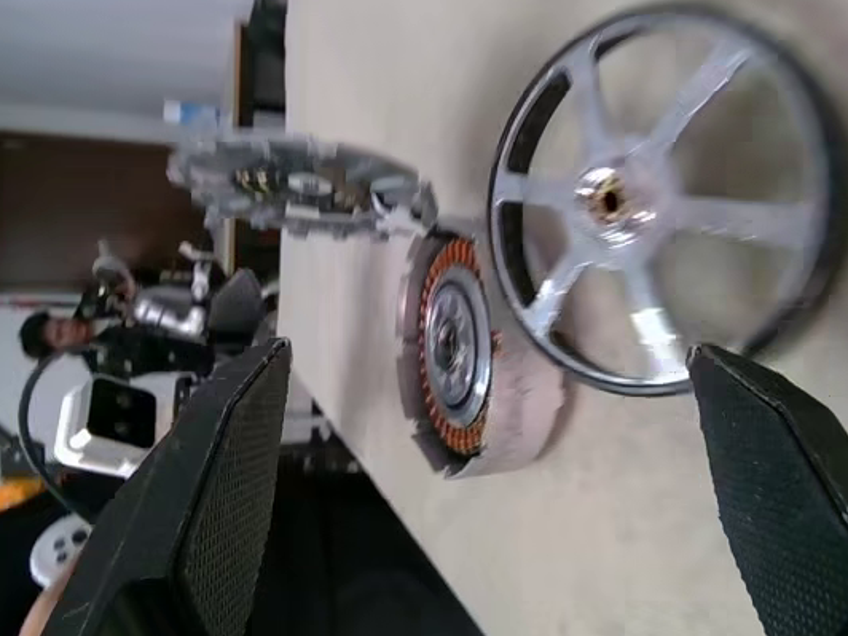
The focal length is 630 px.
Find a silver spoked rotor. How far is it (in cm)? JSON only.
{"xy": [628, 204], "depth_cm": 13.2}
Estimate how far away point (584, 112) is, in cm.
14.4
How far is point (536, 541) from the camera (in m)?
0.214
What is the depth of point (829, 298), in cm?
11.3
